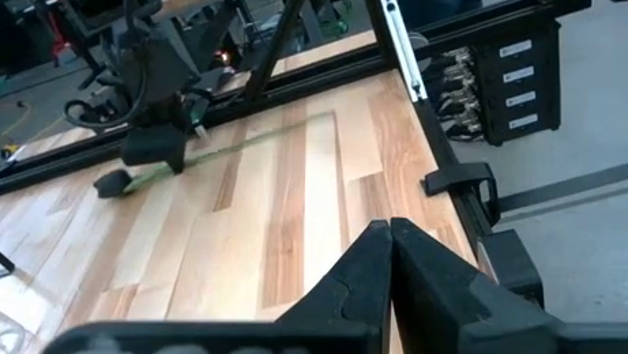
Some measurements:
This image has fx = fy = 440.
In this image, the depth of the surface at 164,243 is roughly 50cm.
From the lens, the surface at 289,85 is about 67cm away.
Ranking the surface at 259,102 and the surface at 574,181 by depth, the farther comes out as the surface at 574,181.
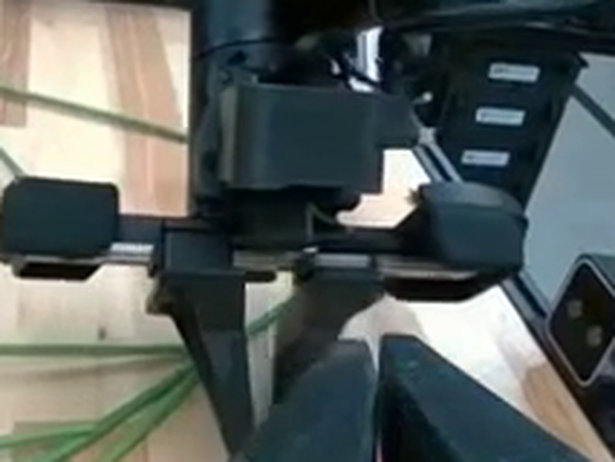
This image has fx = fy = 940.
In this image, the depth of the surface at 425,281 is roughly 35cm.
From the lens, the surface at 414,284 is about 35cm away.
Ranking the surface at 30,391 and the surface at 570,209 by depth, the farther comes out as the surface at 570,209.
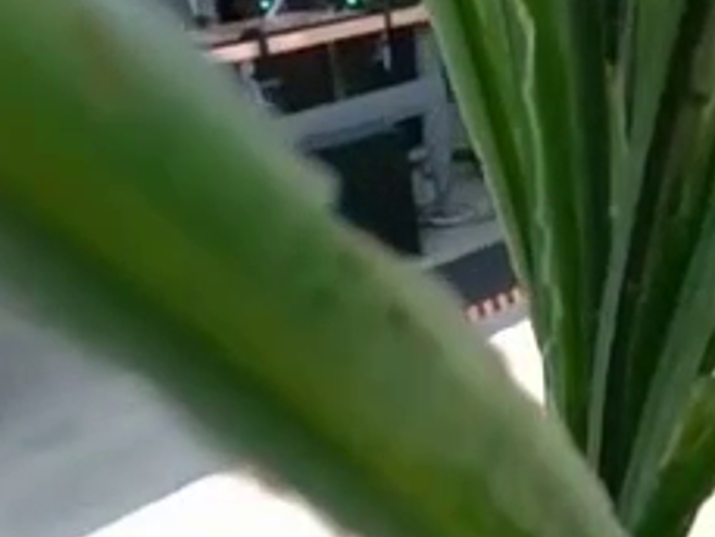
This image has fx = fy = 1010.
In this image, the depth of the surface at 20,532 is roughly 230cm.
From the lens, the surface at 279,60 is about 353cm away.
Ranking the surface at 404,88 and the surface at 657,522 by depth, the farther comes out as the surface at 404,88.
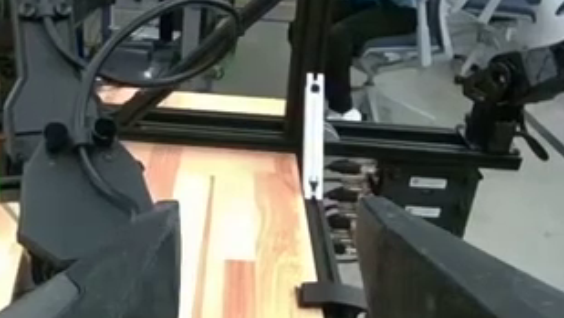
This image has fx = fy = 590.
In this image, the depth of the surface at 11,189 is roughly 32cm.
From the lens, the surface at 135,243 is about 8cm away.
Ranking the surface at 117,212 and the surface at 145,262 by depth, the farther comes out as the surface at 117,212.
